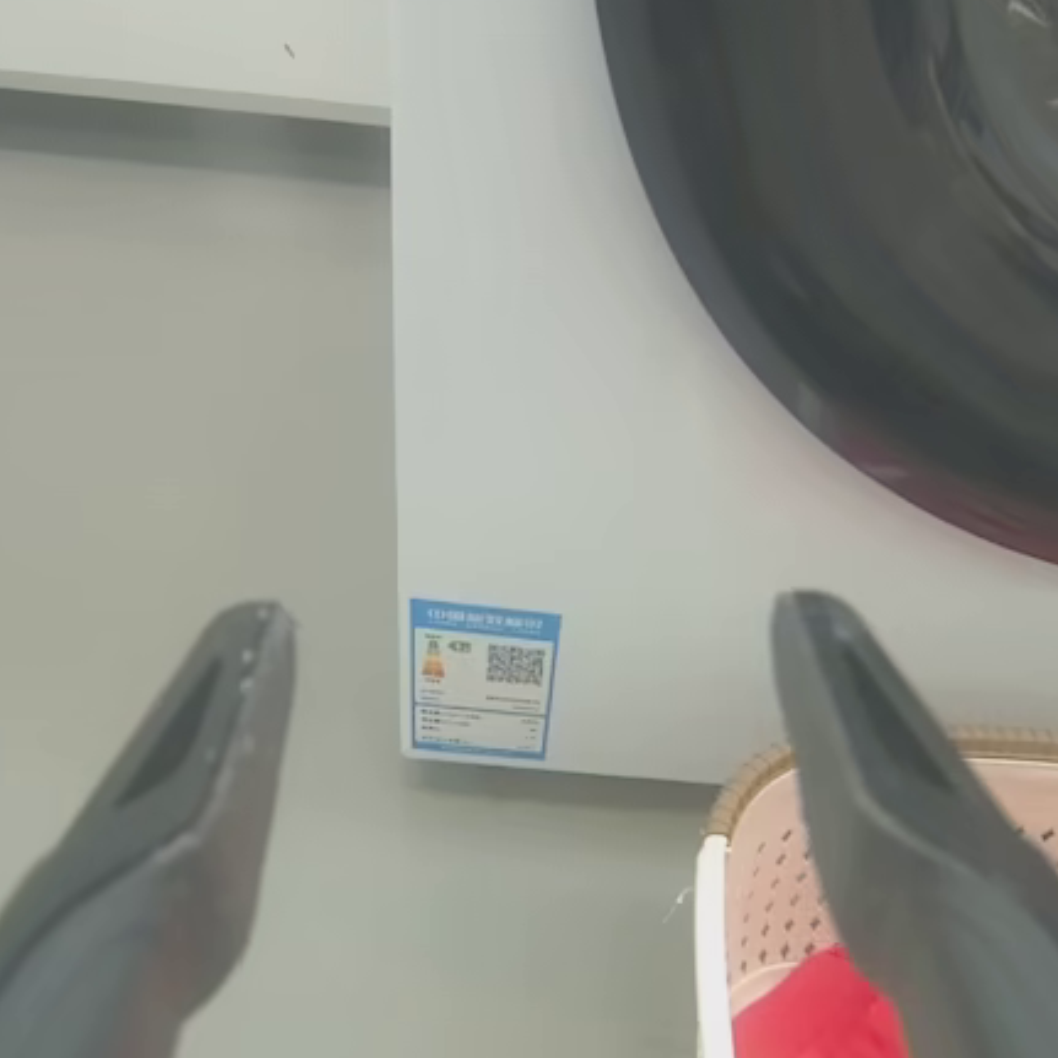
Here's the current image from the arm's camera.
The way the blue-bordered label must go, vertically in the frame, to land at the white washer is up.
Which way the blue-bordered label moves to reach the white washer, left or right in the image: right.
